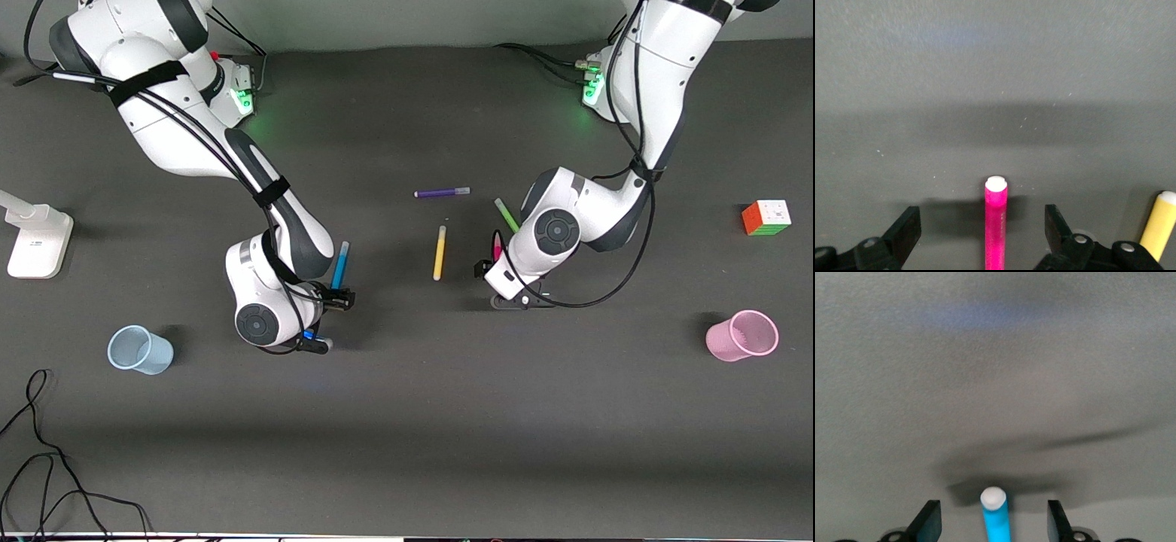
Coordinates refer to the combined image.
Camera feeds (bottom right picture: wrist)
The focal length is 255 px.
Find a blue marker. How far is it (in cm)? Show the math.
Position in the image: (995, 535)
Edge pixels: (987, 536), (1011, 532)
Span in pixels = √((1011 - 987)² + (536 - 532)²) = 24 px
Actual span ≈ 1.5 cm
Depth = focal length × actual span / span in pixels = 255 × 1.5 / 24 = 15.9 cm
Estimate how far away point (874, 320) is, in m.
0.096
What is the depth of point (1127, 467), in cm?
13.7
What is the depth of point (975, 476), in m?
0.145
